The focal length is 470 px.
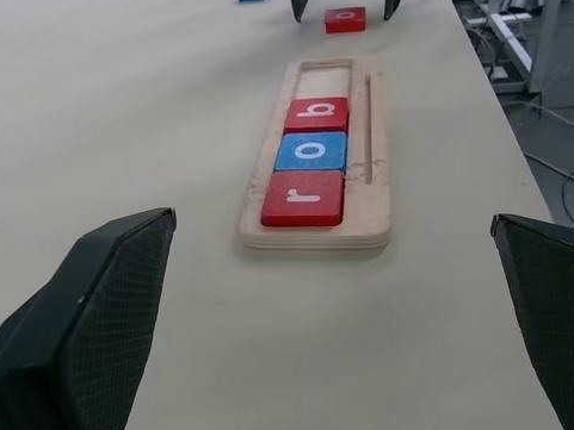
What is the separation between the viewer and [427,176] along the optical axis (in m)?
0.197

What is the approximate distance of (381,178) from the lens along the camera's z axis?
190mm

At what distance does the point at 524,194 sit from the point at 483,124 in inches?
2.11

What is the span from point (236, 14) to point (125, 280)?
1.190 ft

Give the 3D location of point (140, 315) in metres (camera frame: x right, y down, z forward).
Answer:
(-0.025, 0.017, 0.082)

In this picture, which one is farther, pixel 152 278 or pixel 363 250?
pixel 363 250

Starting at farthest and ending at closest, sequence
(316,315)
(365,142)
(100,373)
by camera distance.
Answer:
(365,142)
(316,315)
(100,373)

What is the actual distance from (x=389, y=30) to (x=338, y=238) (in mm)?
212

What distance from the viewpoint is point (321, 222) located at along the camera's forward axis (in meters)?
0.173

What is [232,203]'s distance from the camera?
204 millimetres

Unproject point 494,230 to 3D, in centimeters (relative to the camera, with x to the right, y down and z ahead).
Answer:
(5.3, 0.4, 11.7)

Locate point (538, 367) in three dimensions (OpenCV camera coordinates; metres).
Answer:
(0.045, 0.028, 0.083)

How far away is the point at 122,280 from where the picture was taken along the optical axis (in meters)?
0.074

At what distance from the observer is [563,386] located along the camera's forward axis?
75mm

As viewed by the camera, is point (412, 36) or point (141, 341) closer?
point (141, 341)

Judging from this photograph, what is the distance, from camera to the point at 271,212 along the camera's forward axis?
0.178m

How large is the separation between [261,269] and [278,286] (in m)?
0.011

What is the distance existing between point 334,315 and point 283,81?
0.545 feet

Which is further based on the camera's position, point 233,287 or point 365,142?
point 365,142

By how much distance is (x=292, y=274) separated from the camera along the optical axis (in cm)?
16.8

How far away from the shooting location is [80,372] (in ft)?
0.203

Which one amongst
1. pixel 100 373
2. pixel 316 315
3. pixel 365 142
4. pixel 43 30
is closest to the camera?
pixel 100 373

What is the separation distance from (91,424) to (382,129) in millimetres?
181
